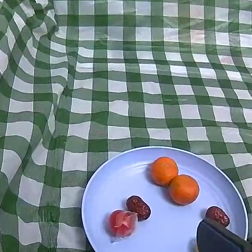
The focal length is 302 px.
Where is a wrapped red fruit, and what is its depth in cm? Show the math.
Position in the image: (121, 222)
Edge pixels: (107, 224), (136, 224)
Apparent span = 136 - 107 = 29 px
Actual span ~ 3.2 cm
Distance = focal length * actual span / apparent span = 302 * 3.2 / 29 = 33.3 cm
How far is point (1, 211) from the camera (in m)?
0.297
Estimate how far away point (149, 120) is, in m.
0.476
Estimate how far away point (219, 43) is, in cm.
62.2
